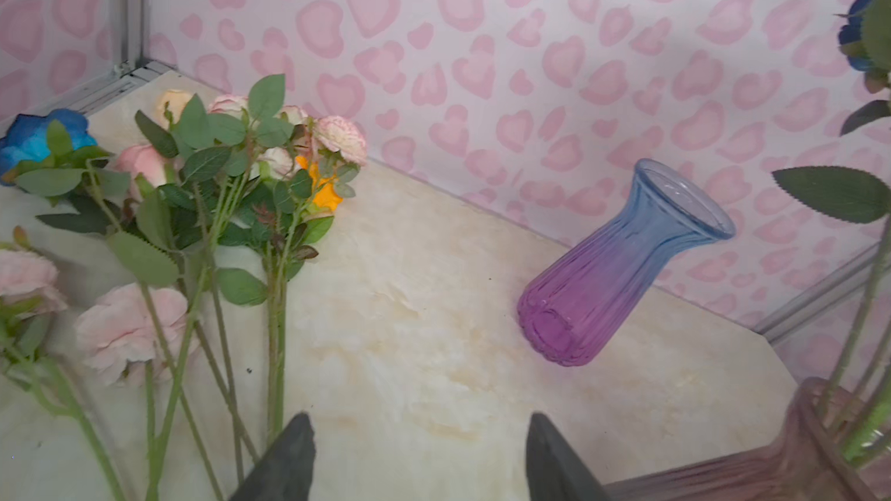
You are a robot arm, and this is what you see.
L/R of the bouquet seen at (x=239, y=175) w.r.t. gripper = left
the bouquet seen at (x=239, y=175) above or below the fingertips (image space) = above
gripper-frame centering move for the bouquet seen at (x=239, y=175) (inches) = left: 6.9 and down: 2.3
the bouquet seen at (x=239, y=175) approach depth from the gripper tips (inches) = 12.2
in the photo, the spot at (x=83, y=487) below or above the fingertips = below
